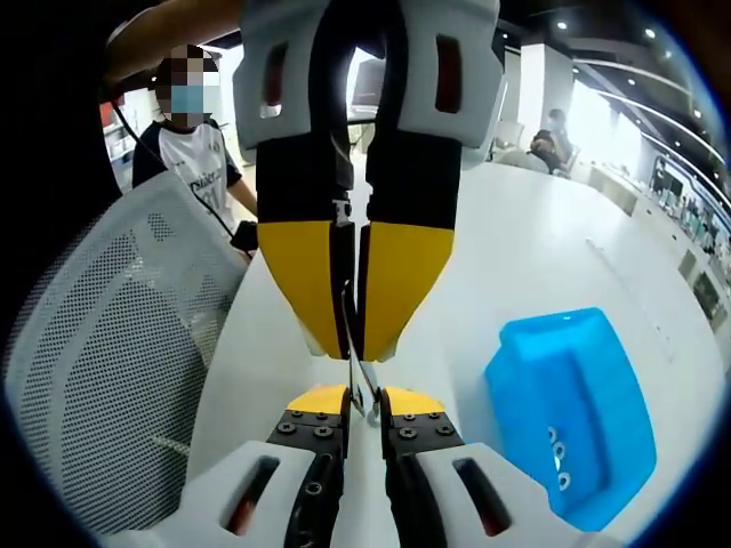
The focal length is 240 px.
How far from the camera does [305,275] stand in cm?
6.2

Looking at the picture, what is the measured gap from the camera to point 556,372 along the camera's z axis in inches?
5.96

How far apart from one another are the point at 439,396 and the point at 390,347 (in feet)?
0.37

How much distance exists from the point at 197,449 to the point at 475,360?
232 mm

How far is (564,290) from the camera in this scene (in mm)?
227

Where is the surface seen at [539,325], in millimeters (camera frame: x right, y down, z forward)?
(119, 33, 136)

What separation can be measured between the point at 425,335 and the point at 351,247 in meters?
0.14

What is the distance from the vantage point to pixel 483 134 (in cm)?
4.6

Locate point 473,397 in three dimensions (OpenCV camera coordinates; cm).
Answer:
(7.7, 8.8, 15.1)

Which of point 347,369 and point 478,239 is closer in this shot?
point 347,369

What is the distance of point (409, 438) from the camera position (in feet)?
0.21

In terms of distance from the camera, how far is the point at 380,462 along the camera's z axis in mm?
121

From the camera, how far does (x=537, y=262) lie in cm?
26.9

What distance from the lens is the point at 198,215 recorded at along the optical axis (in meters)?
0.21

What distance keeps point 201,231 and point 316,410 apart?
0.23 m

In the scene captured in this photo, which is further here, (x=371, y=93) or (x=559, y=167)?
(x=559, y=167)

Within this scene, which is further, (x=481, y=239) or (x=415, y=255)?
(x=481, y=239)

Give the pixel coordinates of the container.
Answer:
(583,376)
